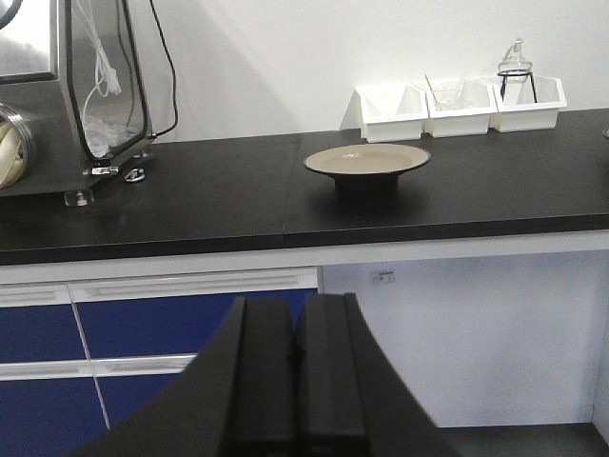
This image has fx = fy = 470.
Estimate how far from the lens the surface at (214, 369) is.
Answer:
~3.3 in
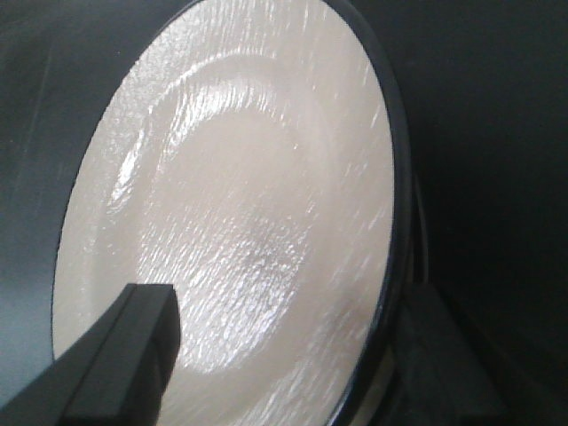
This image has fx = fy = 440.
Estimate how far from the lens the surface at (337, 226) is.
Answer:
~6.2 in
